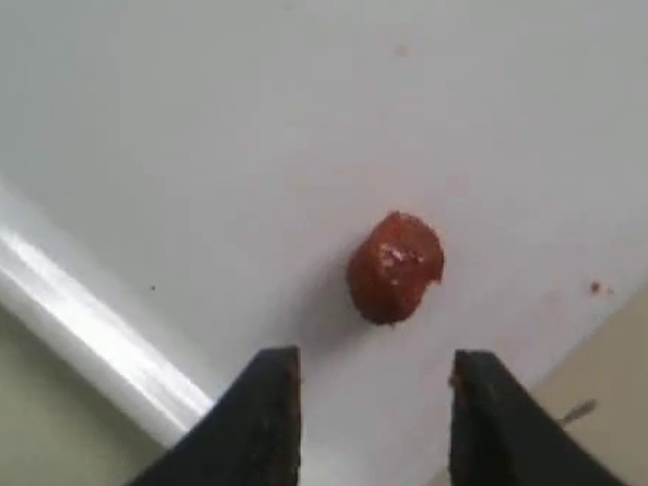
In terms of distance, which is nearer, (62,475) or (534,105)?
(534,105)

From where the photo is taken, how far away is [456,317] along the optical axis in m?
0.175

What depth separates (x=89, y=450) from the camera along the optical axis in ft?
0.621

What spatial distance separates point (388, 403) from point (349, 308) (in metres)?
0.027

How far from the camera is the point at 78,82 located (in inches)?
6.59

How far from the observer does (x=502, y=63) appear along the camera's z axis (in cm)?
16.0

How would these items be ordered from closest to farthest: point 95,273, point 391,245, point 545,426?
1. point 545,426
2. point 391,245
3. point 95,273

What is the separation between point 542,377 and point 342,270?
5.6 cm

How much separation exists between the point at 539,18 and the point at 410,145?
0.040 metres

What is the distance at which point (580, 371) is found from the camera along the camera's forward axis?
7.04 inches

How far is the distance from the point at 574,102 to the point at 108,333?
122 mm

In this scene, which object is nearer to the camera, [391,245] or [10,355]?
[391,245]

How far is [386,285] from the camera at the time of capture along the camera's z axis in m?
0.153

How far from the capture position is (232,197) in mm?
171

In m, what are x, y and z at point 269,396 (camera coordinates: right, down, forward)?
(-0.008, 0.022, 0.104)

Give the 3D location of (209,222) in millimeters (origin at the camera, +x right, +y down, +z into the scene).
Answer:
(-27, -5, 173)

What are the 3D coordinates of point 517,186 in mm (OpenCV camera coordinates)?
(46, -13, 167)

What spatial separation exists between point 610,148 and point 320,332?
0.082 meters

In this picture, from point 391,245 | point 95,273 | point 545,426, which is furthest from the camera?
point 95,273

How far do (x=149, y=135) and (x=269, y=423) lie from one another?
87mm

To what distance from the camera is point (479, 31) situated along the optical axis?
0.159m

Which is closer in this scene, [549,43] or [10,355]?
[549,43]

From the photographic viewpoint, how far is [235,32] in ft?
0.533
